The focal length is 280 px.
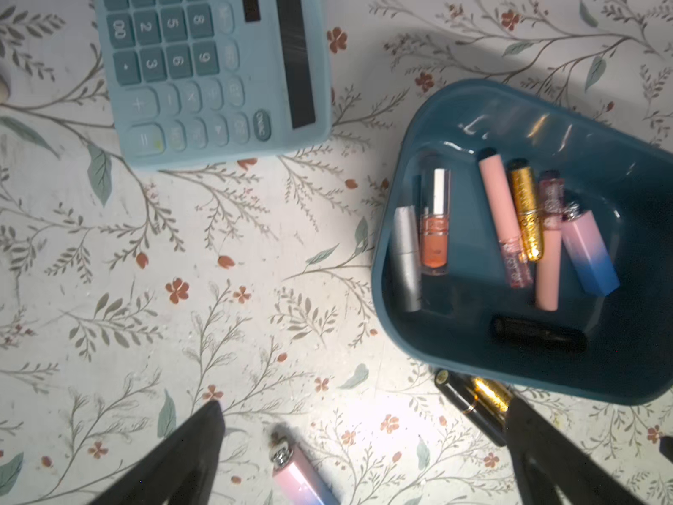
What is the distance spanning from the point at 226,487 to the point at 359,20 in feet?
1.173

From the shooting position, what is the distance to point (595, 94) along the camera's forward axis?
23.3cm

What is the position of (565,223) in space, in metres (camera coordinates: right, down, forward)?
(0.193, -0.023, 0.222)

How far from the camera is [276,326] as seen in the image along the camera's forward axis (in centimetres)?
22.9

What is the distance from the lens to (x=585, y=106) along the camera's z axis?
0.764 feet

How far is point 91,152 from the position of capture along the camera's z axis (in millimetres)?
213

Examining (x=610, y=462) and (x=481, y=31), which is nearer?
(x=481, y=31)

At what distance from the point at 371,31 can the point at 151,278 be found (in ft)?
0.788

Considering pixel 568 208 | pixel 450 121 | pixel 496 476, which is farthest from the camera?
pixel 496 476

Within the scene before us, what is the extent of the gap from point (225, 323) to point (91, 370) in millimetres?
96

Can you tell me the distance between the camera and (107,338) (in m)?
0.222

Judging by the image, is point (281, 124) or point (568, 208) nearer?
point (281, 124)

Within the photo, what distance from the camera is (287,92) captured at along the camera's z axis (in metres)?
0.189

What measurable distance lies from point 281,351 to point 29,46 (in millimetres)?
256

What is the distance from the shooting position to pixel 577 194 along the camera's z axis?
233 mm

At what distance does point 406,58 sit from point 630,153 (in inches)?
6.81

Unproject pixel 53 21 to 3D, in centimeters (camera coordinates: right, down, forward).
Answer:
(-18.6, -14.3, 20.6)

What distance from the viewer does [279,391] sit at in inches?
9.13

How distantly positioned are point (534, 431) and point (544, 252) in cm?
19.1

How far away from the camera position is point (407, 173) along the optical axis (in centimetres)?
22.2

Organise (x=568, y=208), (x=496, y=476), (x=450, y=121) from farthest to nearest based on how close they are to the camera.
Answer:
(x=496, y=476) → (x=568, y=208) → (x=450, y=121)

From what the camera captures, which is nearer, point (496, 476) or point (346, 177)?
point (346, 177)

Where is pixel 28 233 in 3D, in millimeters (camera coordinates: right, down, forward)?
(-209, -12, 214)
